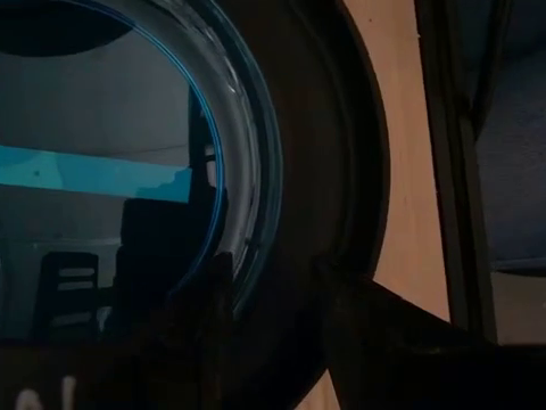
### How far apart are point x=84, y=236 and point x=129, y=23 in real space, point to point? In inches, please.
2.9

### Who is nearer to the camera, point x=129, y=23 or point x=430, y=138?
point x=129, y=23

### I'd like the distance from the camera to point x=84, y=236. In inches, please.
4.7

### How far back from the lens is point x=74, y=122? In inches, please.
4.7

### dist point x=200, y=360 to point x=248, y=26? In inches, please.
4.4

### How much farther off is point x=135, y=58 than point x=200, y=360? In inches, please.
2.5

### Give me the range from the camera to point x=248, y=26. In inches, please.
5.1

